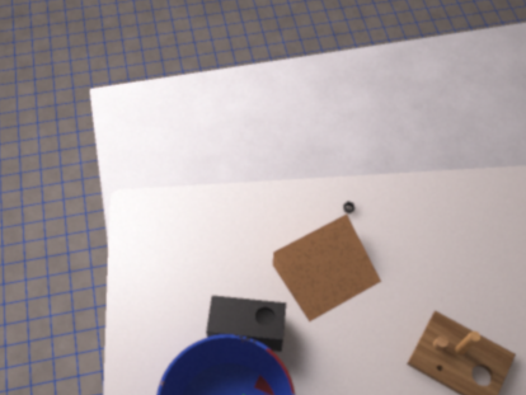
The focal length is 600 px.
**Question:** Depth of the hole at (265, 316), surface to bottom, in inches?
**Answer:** 0.3

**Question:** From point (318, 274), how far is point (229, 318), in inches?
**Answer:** 4.6

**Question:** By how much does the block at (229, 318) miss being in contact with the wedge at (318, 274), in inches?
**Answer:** 0.8

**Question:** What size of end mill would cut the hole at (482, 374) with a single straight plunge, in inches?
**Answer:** 0.9

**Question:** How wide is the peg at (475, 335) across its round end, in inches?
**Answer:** 0.4

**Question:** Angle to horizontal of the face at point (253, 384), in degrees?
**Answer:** 0

